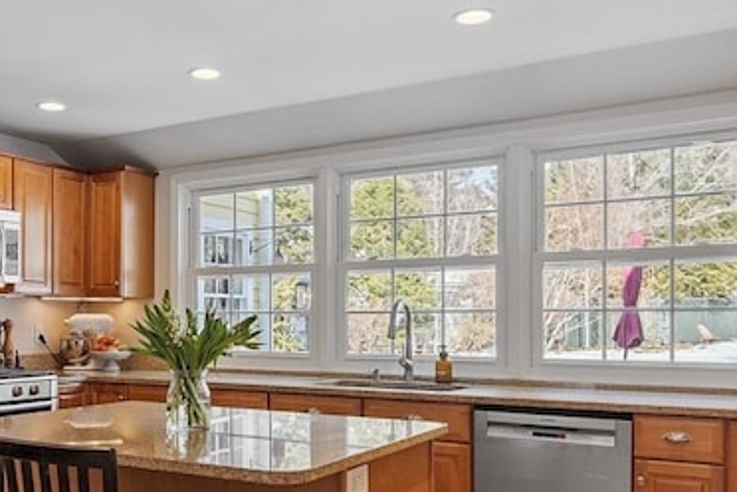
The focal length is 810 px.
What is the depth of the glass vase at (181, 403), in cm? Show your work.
Opposite edges: (175, 370), (175, 431)
Real size ≈ 18.4 cm
Apparent size = 431 − 370 = 61 px
Depth = focal length × real size ÷ apparent size = 810 × 18.4 ÷ 61 = 244.3 cm
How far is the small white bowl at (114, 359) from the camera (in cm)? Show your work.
Opposite edges: (91, 353), (131, 353)
Real size ≈ 25.9 cm
Apparent size = 131 − 91 = 40 px
Depth = focal length × real size ÷ apparent size = 810 × 25.9 ÷ 40 = 524.5 cm
